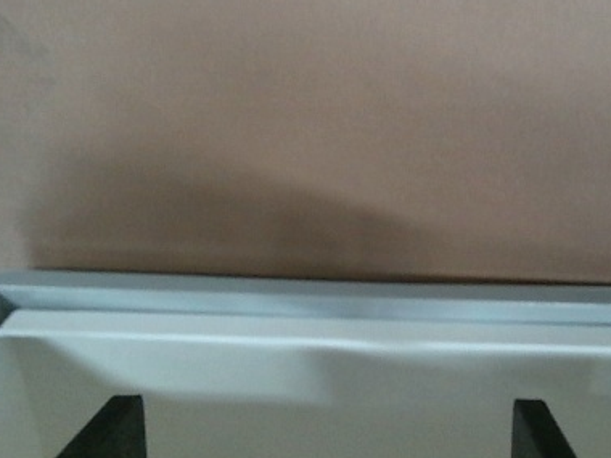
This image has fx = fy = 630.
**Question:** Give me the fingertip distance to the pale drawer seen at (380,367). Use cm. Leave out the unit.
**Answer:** 4.2

